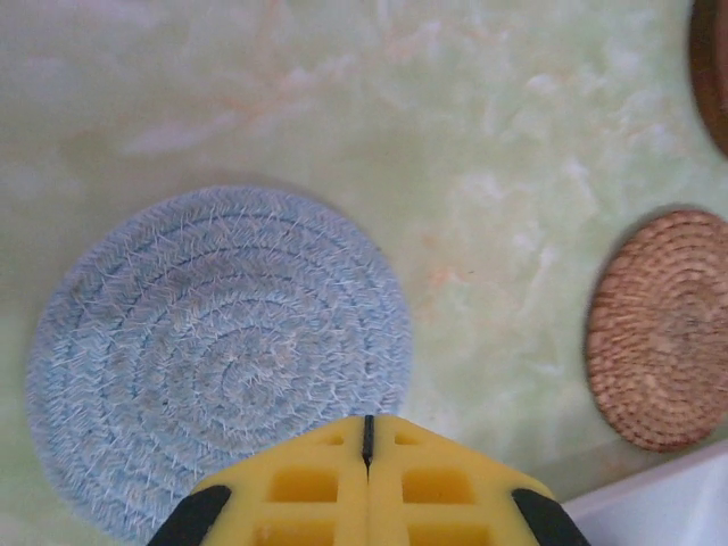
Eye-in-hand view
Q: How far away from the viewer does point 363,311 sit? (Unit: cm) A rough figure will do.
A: 14
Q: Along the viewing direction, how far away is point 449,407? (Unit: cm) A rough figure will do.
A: 16
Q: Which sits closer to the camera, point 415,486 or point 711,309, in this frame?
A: point 415,486
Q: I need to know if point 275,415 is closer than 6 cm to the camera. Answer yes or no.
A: No.
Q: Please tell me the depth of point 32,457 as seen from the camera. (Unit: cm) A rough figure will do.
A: 12
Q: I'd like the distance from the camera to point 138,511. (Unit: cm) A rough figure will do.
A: 12
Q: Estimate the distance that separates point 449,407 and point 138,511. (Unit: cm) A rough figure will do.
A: 10
